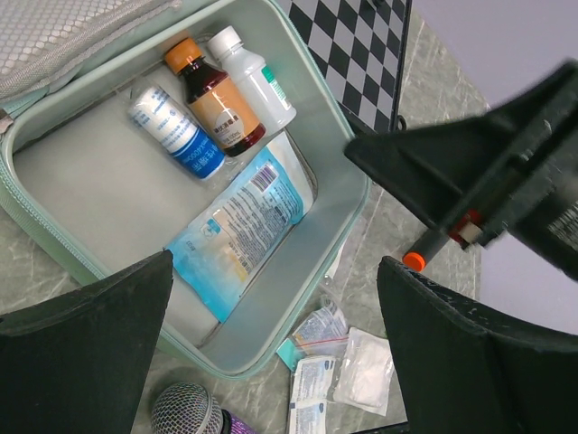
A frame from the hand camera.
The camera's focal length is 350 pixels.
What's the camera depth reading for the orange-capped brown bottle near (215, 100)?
294mm
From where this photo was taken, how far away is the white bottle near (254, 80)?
320mm
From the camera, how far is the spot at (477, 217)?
190mm
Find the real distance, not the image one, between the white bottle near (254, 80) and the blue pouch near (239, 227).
135mm
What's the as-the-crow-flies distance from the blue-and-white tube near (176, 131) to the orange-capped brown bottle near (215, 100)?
43mm
